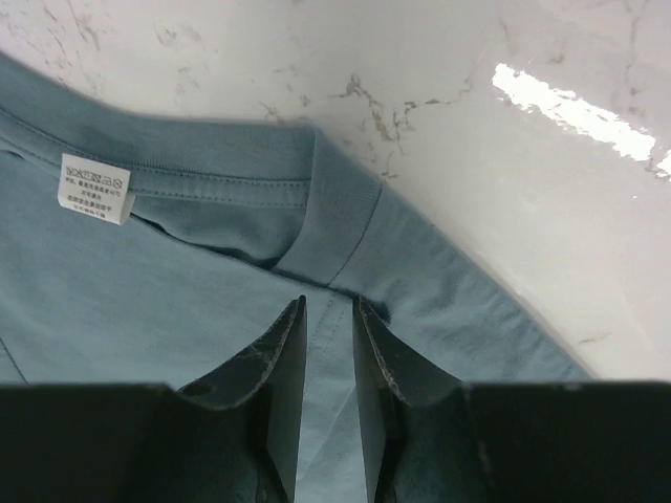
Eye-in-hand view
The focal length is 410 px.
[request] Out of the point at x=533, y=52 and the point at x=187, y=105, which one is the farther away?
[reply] It's the point at x=187, y=105.
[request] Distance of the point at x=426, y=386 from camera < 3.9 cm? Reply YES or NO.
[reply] NO.
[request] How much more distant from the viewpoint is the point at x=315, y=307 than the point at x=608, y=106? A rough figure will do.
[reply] Close to 5 cm.
